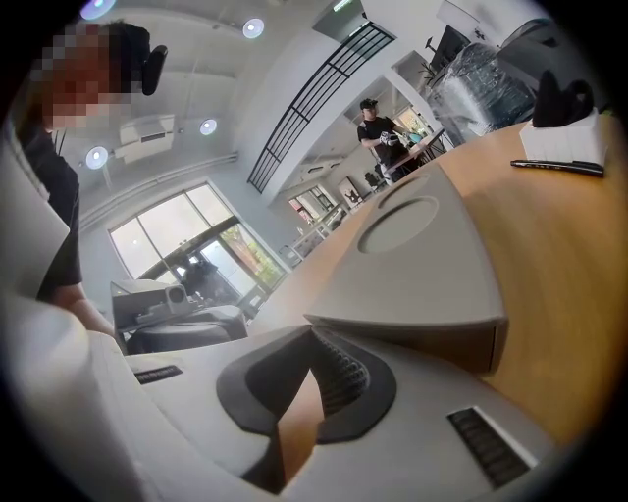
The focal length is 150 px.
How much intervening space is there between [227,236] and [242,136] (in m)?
4.025

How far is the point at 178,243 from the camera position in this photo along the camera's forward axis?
3.653 m

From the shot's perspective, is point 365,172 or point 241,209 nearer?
point 241,209

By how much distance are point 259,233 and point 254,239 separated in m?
0.353

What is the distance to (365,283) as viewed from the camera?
10.3 cm

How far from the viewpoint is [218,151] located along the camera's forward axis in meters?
4.825

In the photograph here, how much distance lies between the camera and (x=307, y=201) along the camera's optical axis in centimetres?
825.9

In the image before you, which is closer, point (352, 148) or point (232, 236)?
point (232, 236)

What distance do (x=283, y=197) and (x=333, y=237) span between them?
677.9 centimetres

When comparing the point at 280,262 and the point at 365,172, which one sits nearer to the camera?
the point at 280,262

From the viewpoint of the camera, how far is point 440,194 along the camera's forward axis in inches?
4.73

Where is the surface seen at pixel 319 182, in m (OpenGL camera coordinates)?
(0.327, 4.240, -9.027)

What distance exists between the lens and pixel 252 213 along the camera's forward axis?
5.459 m

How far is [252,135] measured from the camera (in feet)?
14.940

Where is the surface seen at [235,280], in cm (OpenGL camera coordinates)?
(-258.5, -106.1, -450.8)

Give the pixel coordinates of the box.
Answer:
(413, 264)

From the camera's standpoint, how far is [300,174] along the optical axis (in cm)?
563.0

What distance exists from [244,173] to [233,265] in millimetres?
4023
